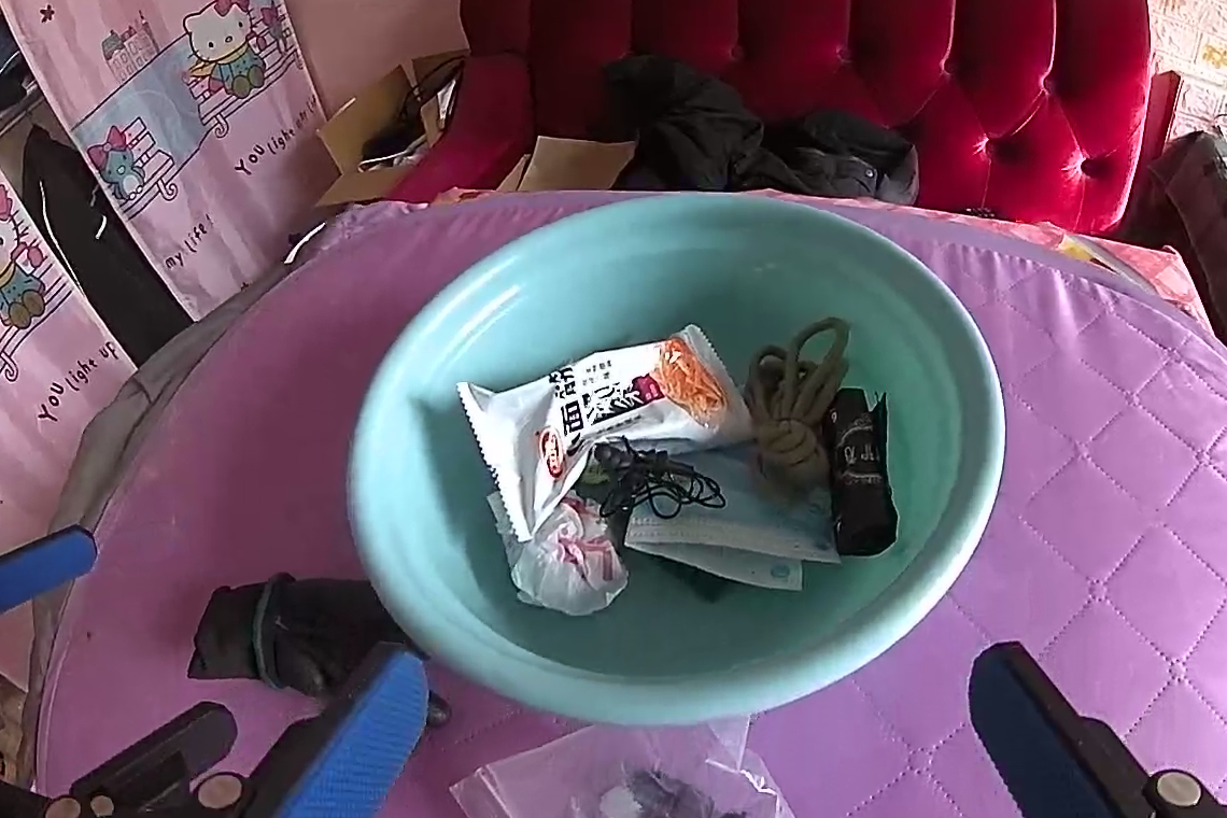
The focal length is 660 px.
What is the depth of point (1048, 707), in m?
0.082
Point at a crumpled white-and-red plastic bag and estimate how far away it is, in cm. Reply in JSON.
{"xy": [570, 562], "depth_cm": 27.0}
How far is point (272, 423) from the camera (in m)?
0.389
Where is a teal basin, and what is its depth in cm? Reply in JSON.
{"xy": [678, 626], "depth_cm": 29.2}
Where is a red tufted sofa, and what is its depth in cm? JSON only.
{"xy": [823, 24], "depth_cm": 90.1}
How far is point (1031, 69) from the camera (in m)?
0.854
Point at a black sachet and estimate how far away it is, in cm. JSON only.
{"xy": [863, 476], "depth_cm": 28.9}
